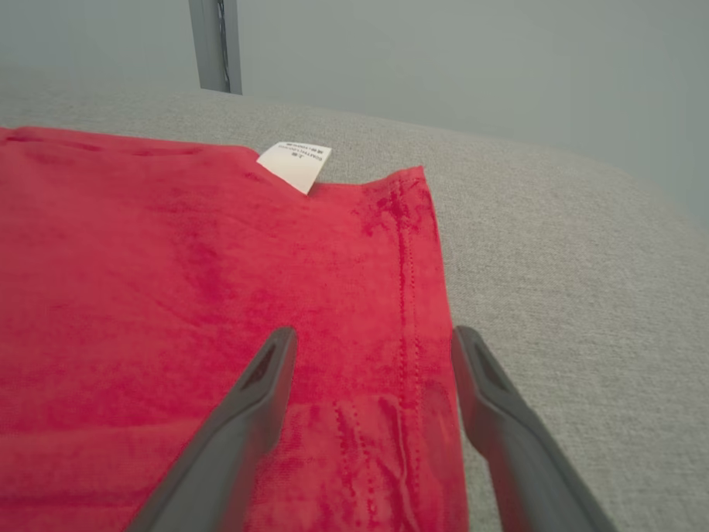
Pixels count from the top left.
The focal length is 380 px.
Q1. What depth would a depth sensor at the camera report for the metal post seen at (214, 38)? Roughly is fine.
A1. Roughly 576mm.

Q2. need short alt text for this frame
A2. Open gripper over red fabric on a grey surface

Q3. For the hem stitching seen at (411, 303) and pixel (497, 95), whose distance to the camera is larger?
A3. Pixel (497, 95).

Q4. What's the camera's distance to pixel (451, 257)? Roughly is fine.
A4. Roughly 169mm.

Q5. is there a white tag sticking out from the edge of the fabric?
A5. Yes, a white tag sticks out along the fabric's far edge.

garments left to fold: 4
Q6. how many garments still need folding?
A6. There are 4 garments left to fold.

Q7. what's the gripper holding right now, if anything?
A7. Nothing is held; the jaws are open with nothing gripped between them.

